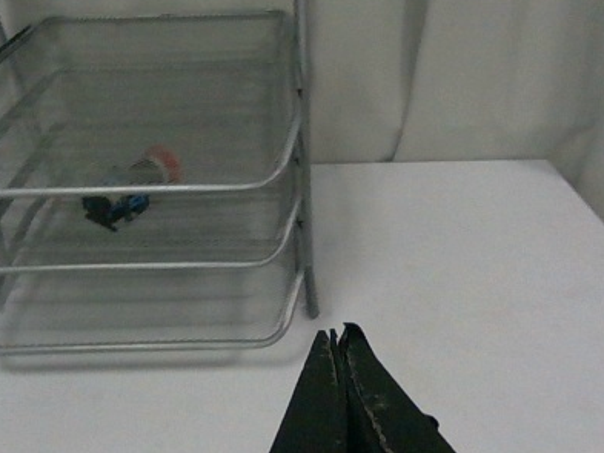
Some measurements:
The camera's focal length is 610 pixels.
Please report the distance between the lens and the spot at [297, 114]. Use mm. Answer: 426 mm.
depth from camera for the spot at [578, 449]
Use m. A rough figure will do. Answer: 0.42 m.
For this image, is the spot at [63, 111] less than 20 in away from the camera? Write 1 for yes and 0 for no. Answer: 0
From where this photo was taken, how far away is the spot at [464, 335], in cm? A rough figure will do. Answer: 51 cm.
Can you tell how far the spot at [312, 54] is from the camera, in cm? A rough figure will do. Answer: 65 cm.
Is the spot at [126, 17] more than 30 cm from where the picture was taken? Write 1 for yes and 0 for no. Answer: 1
